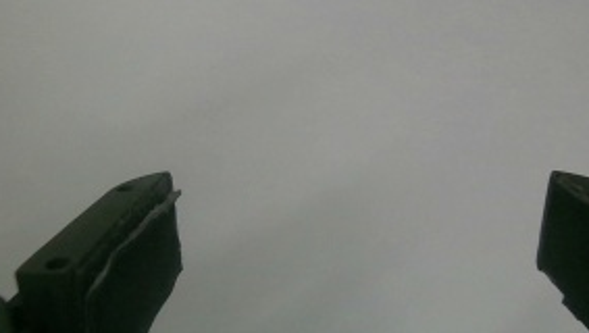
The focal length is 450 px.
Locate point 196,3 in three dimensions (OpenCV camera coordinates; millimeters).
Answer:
(-56, -93, 260)

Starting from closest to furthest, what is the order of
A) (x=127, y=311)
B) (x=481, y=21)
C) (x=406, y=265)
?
(x=127, y=311) < (x=406, y=265) < (x=481, y=21)

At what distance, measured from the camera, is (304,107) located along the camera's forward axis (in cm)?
22.6

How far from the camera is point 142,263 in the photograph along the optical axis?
83 millimetres

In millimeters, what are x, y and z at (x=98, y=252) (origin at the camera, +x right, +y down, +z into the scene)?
(-30, 14, 72)

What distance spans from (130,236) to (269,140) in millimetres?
134

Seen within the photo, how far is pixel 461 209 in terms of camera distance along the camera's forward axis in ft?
0.67

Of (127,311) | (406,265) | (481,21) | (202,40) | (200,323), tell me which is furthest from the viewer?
(481,21)

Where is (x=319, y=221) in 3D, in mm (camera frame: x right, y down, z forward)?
(11, 23, 190)

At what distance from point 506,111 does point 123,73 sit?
202 mm

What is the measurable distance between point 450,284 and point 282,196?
0.258ft

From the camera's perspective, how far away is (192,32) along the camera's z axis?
246mm

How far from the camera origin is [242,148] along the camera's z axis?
0.677ft

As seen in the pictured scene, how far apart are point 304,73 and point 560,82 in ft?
0.52

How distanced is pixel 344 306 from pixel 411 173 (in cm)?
7.4

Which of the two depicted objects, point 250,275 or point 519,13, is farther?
point 519,13

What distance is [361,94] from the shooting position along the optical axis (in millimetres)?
237

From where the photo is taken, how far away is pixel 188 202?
0.19 metres

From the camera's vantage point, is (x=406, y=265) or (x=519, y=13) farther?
(x=519, y=13)

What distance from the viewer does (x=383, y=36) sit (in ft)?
0.88

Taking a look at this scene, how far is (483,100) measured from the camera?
24.7cm

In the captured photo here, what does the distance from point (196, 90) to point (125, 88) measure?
33 mm

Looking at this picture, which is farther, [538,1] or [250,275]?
[538,1]
